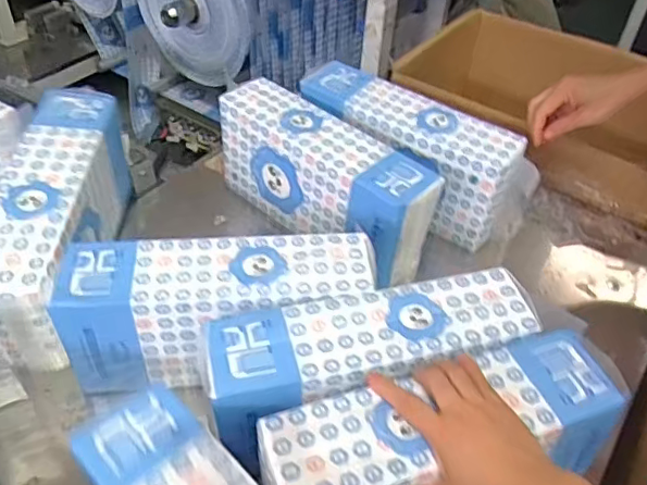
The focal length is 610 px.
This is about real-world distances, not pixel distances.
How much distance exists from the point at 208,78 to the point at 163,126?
26.8 cm

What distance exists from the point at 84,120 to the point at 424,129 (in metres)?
0.437

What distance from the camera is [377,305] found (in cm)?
60.0

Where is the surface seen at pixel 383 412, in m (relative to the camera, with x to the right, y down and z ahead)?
(0.051, 0.145, 0.515)

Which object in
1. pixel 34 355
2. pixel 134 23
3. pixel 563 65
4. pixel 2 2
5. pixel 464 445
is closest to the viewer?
pixel 464 445

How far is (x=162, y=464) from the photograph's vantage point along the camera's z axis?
0.474 m

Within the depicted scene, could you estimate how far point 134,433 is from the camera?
19.34 inches

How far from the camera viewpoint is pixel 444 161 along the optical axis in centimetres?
80.7

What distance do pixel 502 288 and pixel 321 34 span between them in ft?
3.766

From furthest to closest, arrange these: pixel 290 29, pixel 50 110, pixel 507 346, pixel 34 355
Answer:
pixel 290 29 > pixel 50 110 > pixel 34 355 > pixel 507 346

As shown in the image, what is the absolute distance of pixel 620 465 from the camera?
2.124ft

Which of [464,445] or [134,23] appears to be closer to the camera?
[464,445]

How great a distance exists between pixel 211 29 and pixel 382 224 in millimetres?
1318

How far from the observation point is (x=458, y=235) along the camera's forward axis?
87.4 cm

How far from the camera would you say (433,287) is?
62.3 cm

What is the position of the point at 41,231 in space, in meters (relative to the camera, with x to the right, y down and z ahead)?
(-0.296, -0.012, 0.634)

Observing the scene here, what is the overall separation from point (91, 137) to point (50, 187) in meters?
0.091

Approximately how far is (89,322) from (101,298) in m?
0.031

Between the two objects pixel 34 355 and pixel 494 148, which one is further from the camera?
pixel 494 148

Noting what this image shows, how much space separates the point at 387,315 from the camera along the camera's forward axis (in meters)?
0.591

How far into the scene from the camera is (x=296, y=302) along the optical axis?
607mm

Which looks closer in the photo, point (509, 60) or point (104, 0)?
point (509, 60)

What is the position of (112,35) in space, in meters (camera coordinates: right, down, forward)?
(-0.764, -0.750, 2.189)
